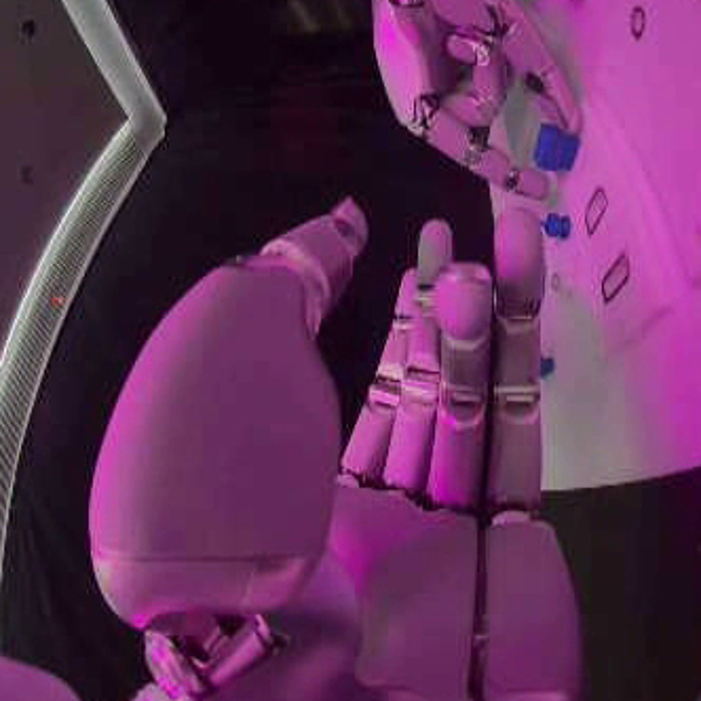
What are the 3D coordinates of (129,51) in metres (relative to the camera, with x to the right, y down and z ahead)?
(-0.899, -0.981, 0.711)

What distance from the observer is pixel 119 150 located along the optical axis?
2.798 ft

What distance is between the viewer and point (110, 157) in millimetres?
823

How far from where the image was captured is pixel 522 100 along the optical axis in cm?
19.8

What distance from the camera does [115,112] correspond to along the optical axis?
2.528 feet

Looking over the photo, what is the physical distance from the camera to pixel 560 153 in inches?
5.60

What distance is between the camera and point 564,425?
0.17 metres

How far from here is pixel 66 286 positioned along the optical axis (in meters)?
0.76

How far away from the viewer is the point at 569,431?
172mm

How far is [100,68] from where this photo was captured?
2.054 ft

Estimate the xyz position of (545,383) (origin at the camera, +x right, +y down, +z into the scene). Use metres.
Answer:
(0.148, 0.022, 0.193)

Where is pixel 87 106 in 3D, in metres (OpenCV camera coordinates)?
(-0.987, -0.727, 0.646)
